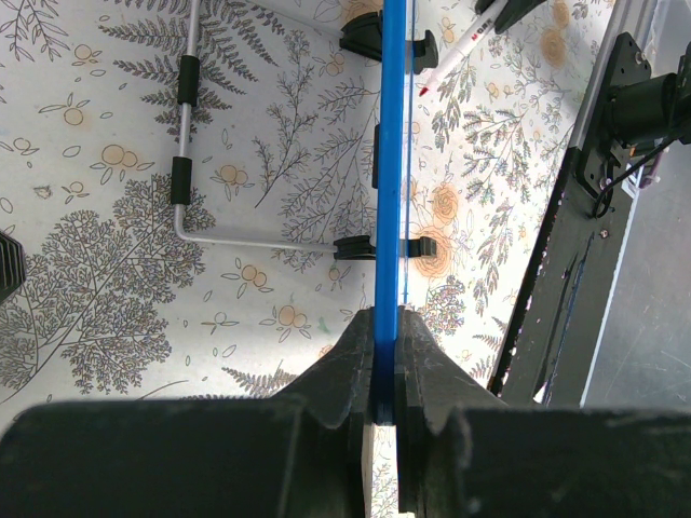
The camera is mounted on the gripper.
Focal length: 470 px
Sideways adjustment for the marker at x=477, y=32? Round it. Roughly 5 centimetres right.
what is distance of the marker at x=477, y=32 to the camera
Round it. Somewhere near 29 centimetres.
